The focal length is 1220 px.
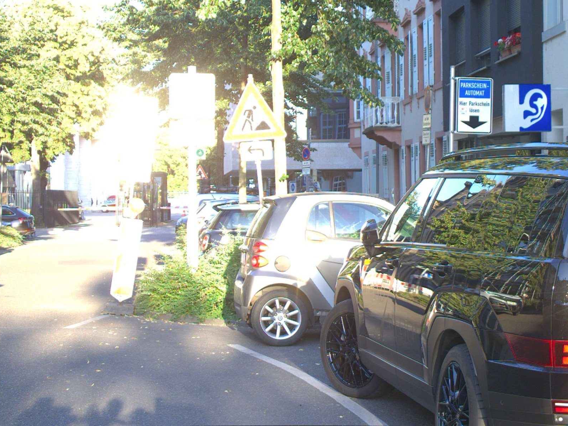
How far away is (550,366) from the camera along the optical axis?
5298 mm

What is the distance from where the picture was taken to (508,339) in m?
5.60

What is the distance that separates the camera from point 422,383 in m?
7.10

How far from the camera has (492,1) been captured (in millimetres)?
27593

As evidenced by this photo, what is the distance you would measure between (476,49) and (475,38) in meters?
0.28

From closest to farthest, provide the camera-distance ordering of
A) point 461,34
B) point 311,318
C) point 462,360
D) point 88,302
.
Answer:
1. point 462,360
2. point 311,318
3. point 88,302
4. point 461,34

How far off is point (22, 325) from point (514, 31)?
46.6 ft

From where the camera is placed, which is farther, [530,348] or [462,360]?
[462,360]

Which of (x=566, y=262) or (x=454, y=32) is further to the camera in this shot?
(x=454, y=32)

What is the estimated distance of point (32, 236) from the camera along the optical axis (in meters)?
43.8

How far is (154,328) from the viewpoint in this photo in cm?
1401

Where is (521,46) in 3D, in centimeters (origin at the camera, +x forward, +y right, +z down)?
(2396, 468, -326)

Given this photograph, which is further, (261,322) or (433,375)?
(261,322)

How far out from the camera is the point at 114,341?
12.7 m

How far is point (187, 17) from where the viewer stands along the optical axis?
25.1m

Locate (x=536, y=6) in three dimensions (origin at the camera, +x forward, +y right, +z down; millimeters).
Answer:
(22990, 4785, -3883)

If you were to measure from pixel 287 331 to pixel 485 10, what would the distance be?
1717cm

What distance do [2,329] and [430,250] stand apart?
809cm

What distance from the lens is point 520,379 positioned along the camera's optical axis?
17.8 ft

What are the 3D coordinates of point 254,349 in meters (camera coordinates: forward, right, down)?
(12.06, -0.29, 1.34)

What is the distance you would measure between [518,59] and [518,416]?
64.8ft

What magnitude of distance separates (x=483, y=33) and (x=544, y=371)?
23.1m

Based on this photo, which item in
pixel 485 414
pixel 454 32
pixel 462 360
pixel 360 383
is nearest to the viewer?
pixel 485 414
